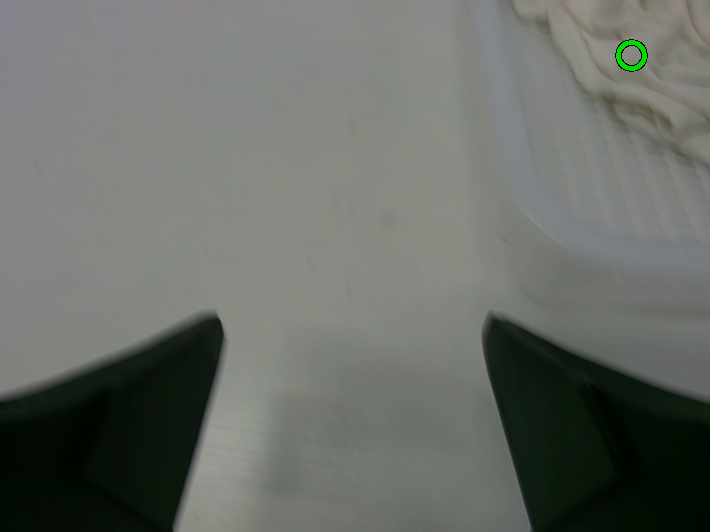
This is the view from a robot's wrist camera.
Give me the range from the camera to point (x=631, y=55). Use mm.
About 277mm.
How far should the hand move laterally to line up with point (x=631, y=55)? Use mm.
Roughly 179mm right for point (x=631, y=55).
